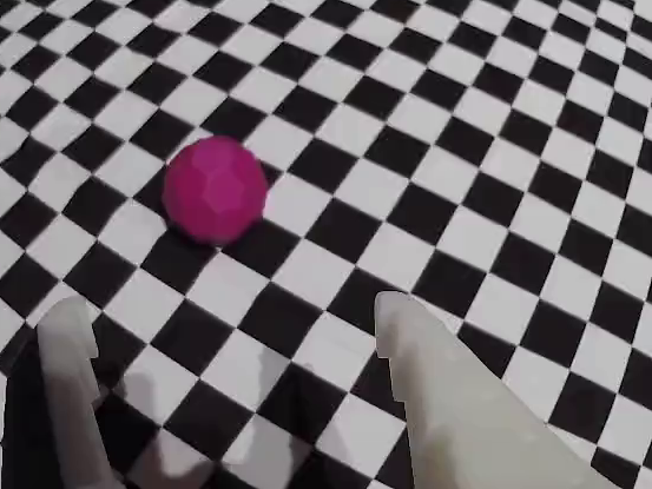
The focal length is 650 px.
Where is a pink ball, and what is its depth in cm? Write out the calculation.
Location: (216, 183)
Opposite edges: (179, 225), (251, 153)
Apparent size = sqrt((251 - 179)^2 + (225 - 153)^2) = 102 px
True size: about 3.2 cm
Distance from the camera = focal length * true size / apparent size = 650 * 3.2 / 102 = 20.4 cm
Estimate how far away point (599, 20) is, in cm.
29.9
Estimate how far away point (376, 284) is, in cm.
21.0
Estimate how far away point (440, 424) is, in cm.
7.8
